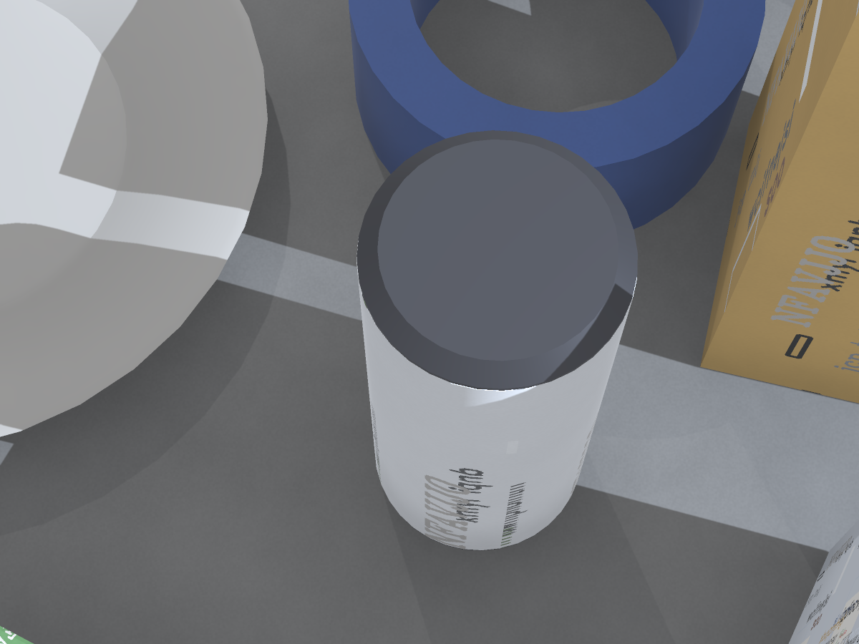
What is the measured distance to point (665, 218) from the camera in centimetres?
46.9

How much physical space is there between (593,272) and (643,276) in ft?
0.484

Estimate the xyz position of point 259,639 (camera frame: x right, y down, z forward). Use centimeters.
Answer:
(-4.2, 7.9, 42.8)

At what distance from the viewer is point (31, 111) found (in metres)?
0.476

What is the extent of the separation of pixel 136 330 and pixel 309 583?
78mm

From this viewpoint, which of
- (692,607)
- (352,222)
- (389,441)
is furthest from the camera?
(352,222)

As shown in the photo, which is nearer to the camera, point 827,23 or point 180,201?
point 827,23

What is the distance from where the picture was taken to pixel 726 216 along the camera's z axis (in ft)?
1.541

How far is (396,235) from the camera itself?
32.1cm

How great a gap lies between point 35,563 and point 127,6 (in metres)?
0.157

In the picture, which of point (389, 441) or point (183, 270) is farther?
point (183, 270)

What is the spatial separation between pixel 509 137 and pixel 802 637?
0.152 m

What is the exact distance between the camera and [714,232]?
46.8 cm

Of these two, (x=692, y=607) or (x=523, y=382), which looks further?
(x=692, y=607)

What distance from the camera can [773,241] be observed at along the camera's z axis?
374 millimetres

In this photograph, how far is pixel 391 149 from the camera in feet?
1.503

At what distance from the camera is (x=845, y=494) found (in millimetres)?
442

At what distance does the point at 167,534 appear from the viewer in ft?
1.435

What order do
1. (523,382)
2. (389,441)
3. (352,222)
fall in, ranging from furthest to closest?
(352,222) → (389,441) → (523,382)

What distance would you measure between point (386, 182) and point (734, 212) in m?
0.155

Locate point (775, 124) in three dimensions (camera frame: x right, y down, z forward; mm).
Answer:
(79, -45, 395)

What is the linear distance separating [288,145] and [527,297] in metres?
0.176

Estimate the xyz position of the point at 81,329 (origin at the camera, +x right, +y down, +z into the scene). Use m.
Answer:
(-0.090, 0.002, 0.445)
